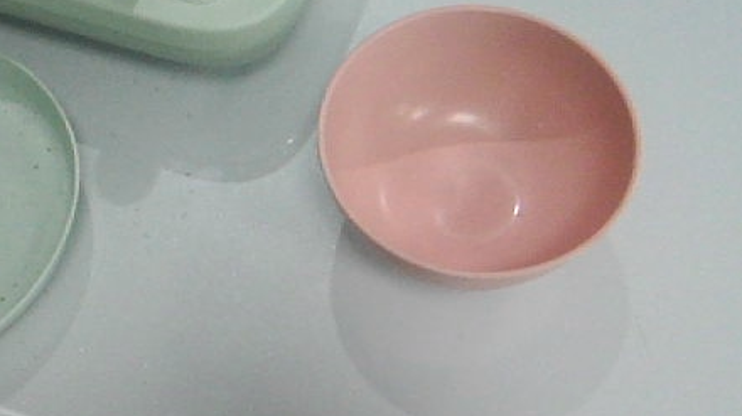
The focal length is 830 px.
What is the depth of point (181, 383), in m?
0.374
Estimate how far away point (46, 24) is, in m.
0.415
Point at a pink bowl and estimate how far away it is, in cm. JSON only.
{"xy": [478, 132], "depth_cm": 40.3}
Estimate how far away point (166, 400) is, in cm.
37.1
